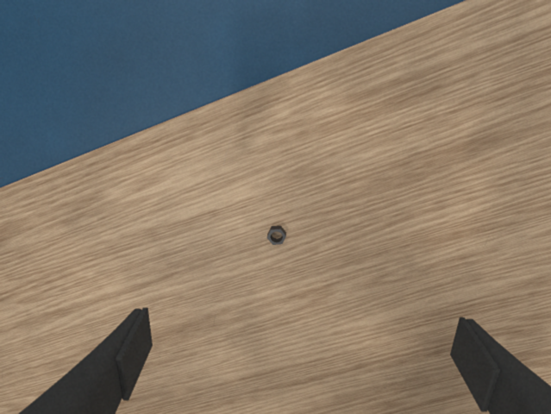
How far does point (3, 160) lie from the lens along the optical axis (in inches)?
8.50

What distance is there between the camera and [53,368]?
27.5 centimetres

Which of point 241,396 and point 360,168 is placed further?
point 241,396

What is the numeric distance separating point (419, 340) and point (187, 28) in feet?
0.744

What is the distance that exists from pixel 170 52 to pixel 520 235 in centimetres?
21.2

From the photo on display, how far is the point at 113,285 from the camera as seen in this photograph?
24.4cm

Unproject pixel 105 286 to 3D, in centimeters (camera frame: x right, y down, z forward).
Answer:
(-10.7, 5.0, 24.4)

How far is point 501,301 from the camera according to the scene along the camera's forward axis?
9.22 inches

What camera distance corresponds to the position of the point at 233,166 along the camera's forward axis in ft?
0.685

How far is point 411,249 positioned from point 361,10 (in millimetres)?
130

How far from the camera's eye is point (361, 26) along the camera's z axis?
0.181m

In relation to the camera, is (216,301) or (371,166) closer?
(371,166)

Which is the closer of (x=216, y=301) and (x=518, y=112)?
(x=518, y=112)

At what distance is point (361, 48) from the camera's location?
18.3 cm

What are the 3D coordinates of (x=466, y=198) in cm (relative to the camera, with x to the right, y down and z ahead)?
(10.4, -0.4, 20.9)

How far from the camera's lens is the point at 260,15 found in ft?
0.593

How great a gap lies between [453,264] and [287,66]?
14.6 cm
